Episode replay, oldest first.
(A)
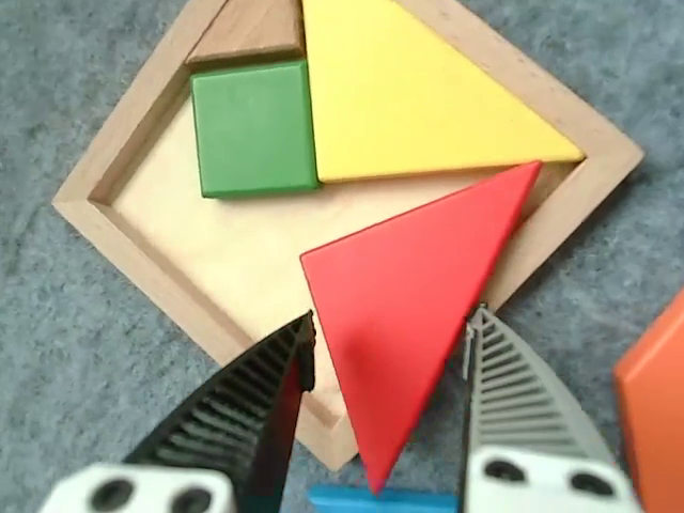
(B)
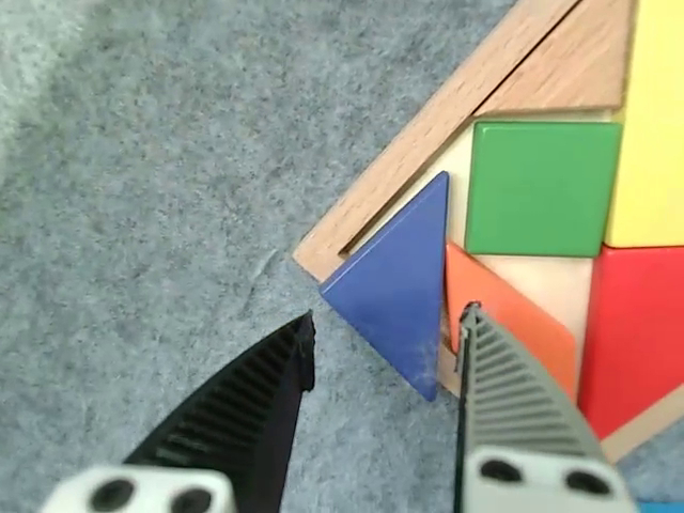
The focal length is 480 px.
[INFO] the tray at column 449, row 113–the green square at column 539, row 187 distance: 31 millimeters
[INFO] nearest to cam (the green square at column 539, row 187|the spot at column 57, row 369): the green square at column 539, row 187
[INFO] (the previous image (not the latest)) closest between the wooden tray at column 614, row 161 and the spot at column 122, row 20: the wooden tray at column 614, row 161
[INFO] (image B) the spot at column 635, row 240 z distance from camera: 130 millimeters
